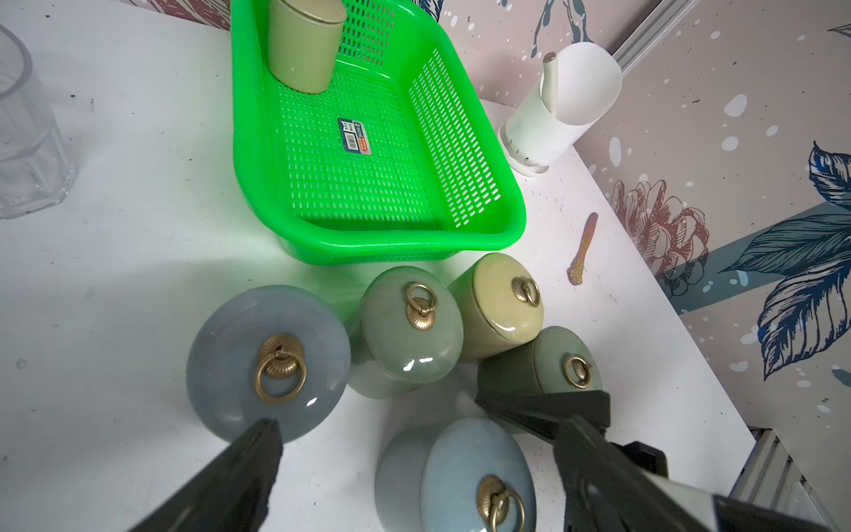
To get the tool pointing straight at the light blue canister seen at column 479, row 469, which way do I go and by how much (centimetres)? Use a full sentence. -> To point right at the light blue canister seen at column 479, row 469, I need to shift 3.5 cm to the right and 9.2 cm down.
How far to go forward till I'm level with the grey-blue canister seen at column 268, row 354 (centimetres)? Use a full sentence. -> To be level with the grey-blue canister seen at column 268, row 354, the gripper must still advance 5.1 cm.
Measured only along the gripper's pointing direction, how far away from the fingertips is the light blue canister seen at column 479, row 469 (centimetres)? Use a full sentence. -> Counting only the direction the gripper points, the light blue canister seen at column 479, row 469 is ahead of the jaw tips by 4.1 cm.
